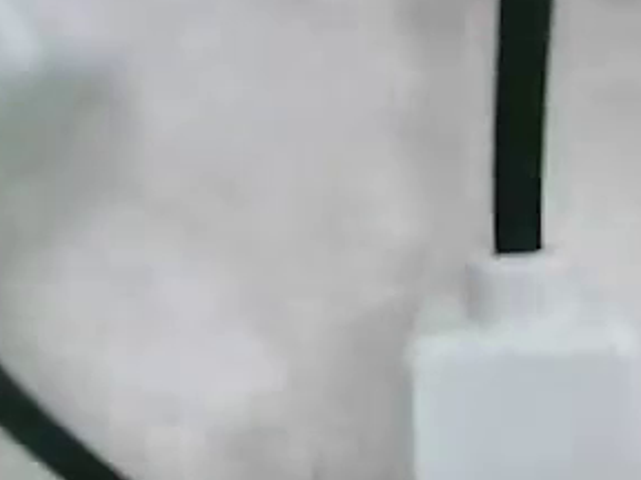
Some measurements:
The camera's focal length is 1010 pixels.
Input: Depth reading at the white outlet socket at pixel (519, 443)?
(A) 3.9 cm
(B) 10.2 cm
(C) 6.3 cm
Output: (B)
Input: how far the white outlet socket at pixel (519, 443) from the surface at (479, 452)
Measure in cm.
Output: 0.4 cm
Input: Estimate, in the real 3D scene, the distance from the surface at (606, 123) to the surface at (205, 356).
(A) 3.5 cm
(B) 5.1 cm
Output: (B)
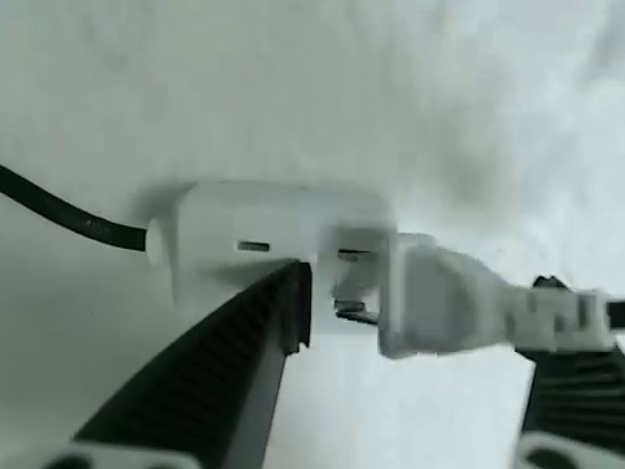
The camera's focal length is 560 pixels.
Input: Depth reading at the white socket block at pixel (268, 236)?
(A) 20.0 cm
(B) 13.5 cm
(C) 43.7 cm
(D) 29.5 cm
Output: (B)
Input: how far the surface at (417, 15) from the white socket block at pixel (268, 236)
(A) 2.9 cm
(B) 6.0 cm
(C) 0.6 cm
(D) 1.4 cm
Output: (B)
Input: Estimate, in the real 3D scene, the distance from the surface at (24, 3) to the surface at (455, 229).
(A) 21.3 cm
(B) 10.9 cm
(C) 5.6 cm
Output: (B)
